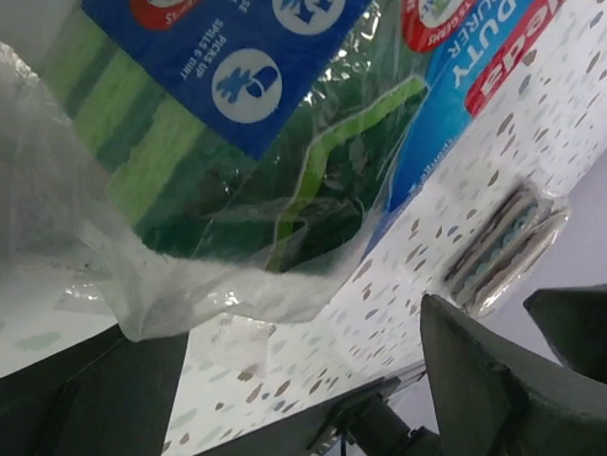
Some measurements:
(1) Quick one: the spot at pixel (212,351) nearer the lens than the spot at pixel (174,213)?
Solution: No
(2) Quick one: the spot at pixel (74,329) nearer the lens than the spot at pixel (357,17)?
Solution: No
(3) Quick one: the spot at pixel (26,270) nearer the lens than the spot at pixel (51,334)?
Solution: Yes
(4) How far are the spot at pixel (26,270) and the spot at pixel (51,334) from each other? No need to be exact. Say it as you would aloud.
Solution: Three centimetres
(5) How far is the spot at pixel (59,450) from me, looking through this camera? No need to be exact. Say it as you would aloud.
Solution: Eight centimetres
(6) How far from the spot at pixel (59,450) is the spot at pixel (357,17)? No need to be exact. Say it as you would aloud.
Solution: Nine centimetres
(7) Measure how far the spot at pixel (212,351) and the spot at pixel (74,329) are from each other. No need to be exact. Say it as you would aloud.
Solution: Nine centimetres
